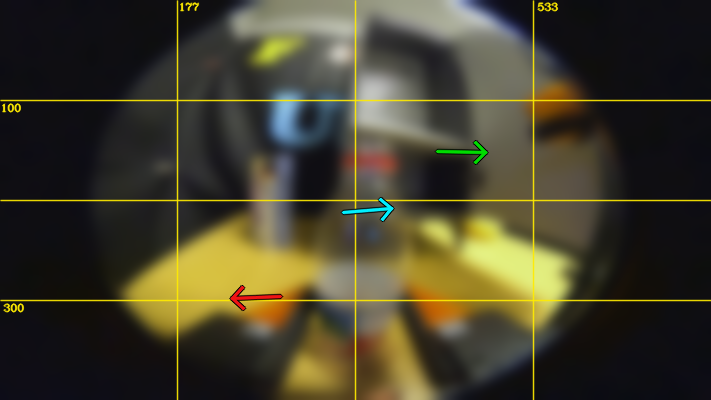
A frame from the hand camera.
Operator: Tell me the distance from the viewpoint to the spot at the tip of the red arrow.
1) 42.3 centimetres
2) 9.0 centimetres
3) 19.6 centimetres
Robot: 3
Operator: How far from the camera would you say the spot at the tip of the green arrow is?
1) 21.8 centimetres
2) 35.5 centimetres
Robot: 2
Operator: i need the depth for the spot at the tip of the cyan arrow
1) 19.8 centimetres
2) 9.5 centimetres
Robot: 2
